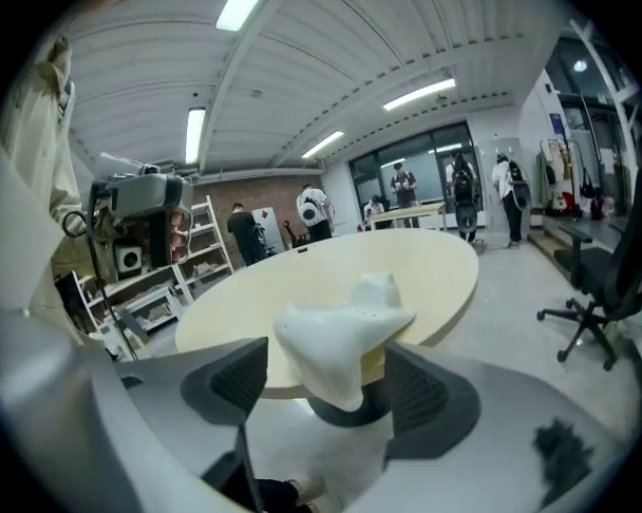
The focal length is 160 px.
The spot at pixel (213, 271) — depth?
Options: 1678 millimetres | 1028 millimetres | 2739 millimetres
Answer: 2739 millimetres
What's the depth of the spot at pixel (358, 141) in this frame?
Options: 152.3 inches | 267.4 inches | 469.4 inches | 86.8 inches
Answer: 152.3 inches
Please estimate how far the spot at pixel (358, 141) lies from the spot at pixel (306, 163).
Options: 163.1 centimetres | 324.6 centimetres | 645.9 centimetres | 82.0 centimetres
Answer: 163.1 centimetres
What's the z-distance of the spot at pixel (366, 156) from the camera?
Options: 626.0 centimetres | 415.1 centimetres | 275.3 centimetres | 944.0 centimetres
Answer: 415.1 centimetres
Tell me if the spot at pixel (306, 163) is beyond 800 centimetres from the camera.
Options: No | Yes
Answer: No
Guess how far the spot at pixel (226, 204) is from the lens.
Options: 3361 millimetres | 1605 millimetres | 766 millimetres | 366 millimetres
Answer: 3361 millimetres
